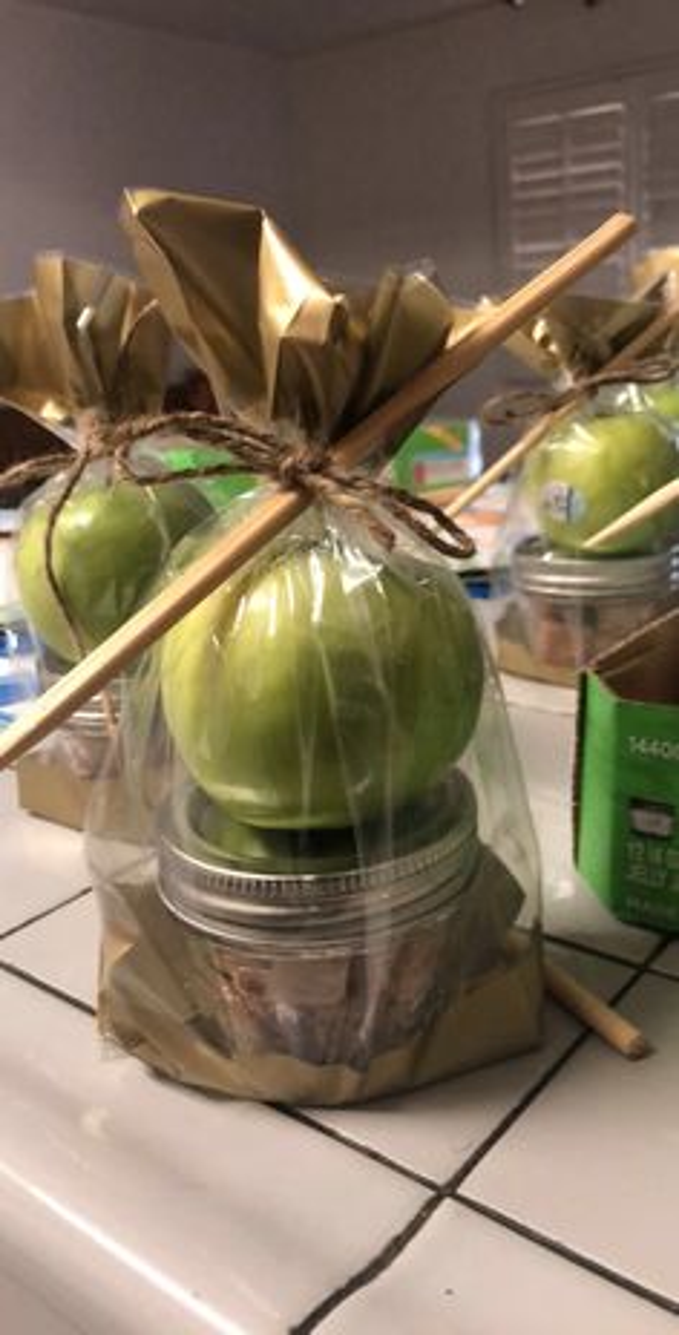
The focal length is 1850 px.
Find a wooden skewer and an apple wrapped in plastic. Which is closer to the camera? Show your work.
Wooden skewer: pixel (594, 1014), depth ≈ 49.4 cm
Apple wrapped in plastic: pixel (323, 686), depth ≈ 44.4 cm
Depths: 44.4 < 49.4
Closer to the camera: apple wrapped in plastic
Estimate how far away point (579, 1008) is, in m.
0.497
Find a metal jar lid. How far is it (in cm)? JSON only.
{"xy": [332, 881], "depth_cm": 45.6}
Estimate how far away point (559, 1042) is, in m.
0.490
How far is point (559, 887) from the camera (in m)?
0.572
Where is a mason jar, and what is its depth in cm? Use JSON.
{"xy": [332, 927], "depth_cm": 45.6}
